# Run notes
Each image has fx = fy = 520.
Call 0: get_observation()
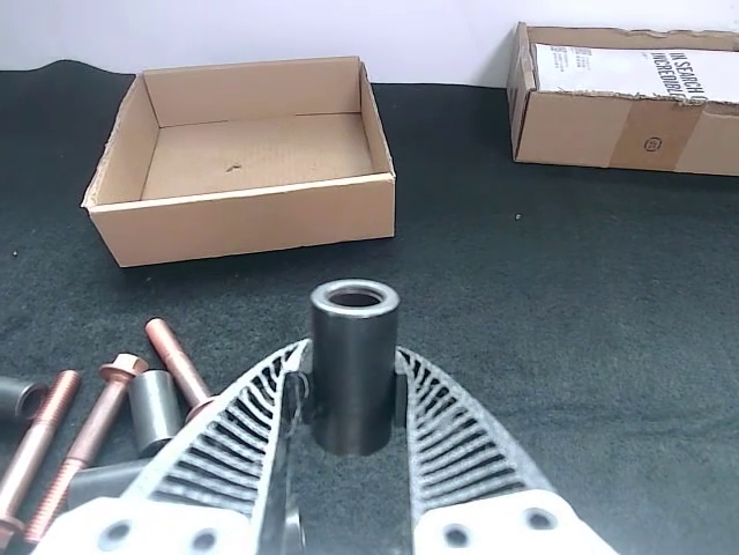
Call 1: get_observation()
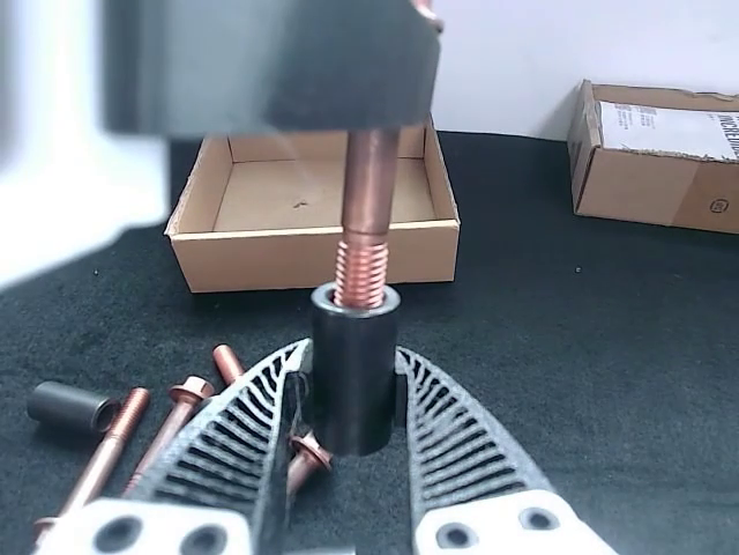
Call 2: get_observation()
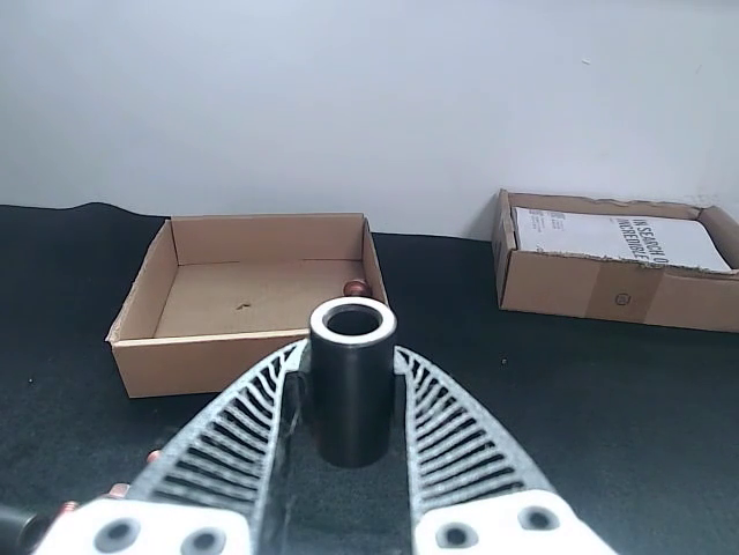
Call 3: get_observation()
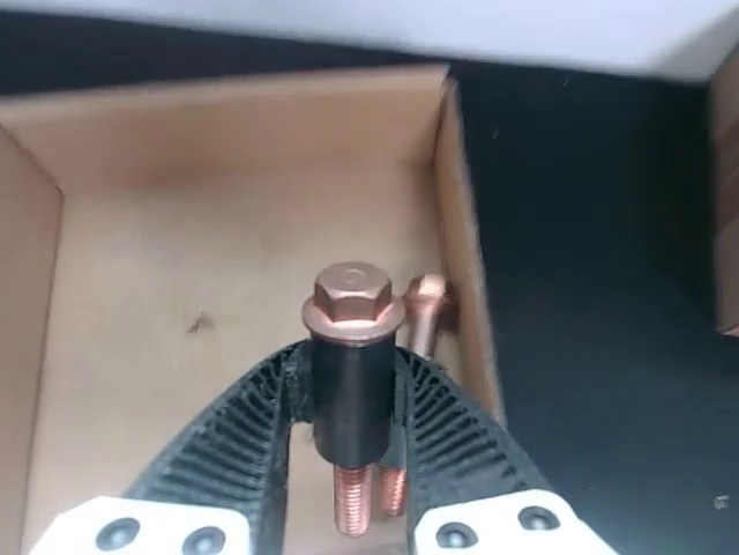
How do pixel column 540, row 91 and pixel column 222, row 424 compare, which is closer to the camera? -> Pixel column 222, row 424 is closer.
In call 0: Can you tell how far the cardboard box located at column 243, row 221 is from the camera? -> Approximately 28.1 centimeters.
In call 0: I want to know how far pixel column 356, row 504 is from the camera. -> Roughly 20.3 centimeters from the viewpoint.
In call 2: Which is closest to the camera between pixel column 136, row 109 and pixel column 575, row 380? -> Pixel column 575, row 380 is the nearer one.
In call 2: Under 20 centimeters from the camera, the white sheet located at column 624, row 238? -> no
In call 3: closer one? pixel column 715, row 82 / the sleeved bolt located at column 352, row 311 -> Pretty sure it's the sleeved bolt located at column 352, row 311.
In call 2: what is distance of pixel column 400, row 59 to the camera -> About 42.3 centimeters.
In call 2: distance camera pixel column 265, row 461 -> 9.3 centimeters, roughly.
